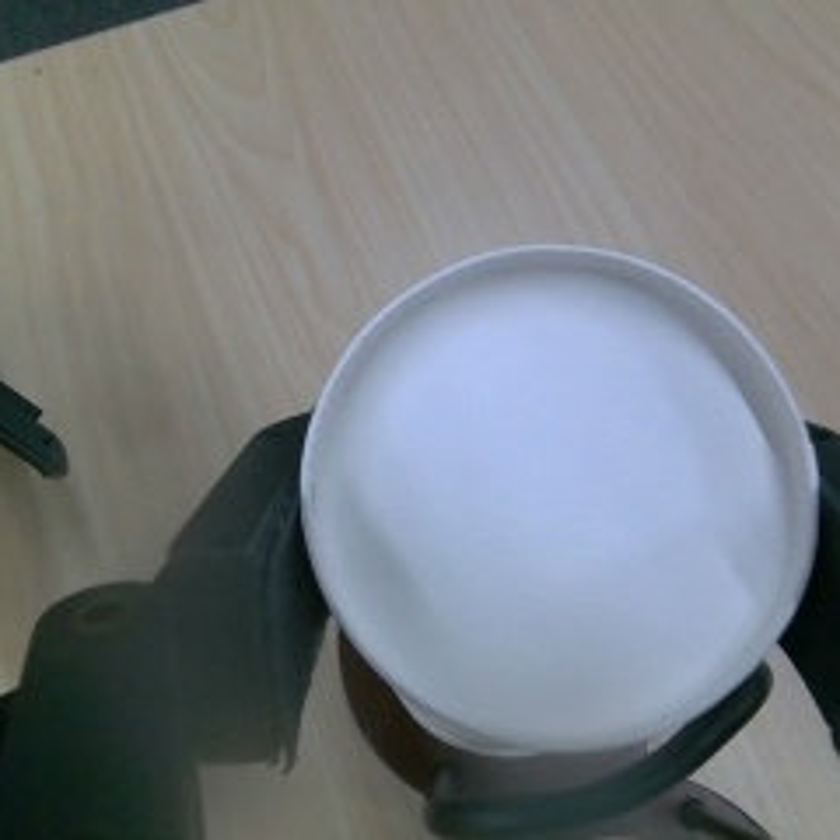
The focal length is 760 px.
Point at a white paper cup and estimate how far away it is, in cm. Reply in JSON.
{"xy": [561, 463], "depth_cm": 8.3}
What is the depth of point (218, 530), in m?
0.07
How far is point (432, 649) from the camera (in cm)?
7.8
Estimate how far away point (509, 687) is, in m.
0.08
